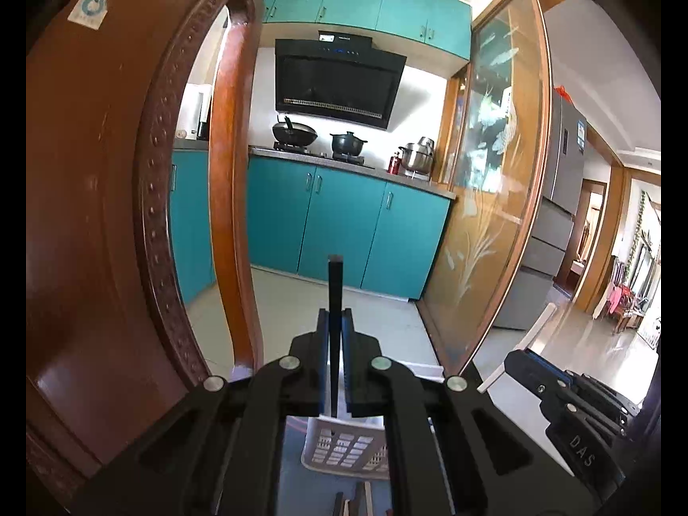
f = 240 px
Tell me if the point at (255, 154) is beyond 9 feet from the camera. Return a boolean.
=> False
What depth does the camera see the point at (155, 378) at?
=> The estimated depth of the point at (155, 378) from the camera is 0.4 feet.
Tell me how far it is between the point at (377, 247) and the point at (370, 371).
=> The point at (370, 371) lies at a distance from the point at (377, 247) of about 4.9 feet.
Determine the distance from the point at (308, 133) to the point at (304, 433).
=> In the real scene, the point at (308, 133) and the point at (304, 433) are separated by 5.4 feet, point to point.
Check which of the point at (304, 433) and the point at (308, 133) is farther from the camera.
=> Of the two, the point at (304, 433) and the point at (308, 133), the farther is the point at (308, 133).
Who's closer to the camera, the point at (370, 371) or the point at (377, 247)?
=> Of the point at (377, 247) and the point at (370, 371), the one nearer the lens is the point at (370, 371).
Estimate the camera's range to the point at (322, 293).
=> Measured from the camera, the point at (322, 293) is 5.1 feet away.
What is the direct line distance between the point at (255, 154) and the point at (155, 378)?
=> From the point at (255, 154) to the point at (155, 378) it is 4.9 feet.
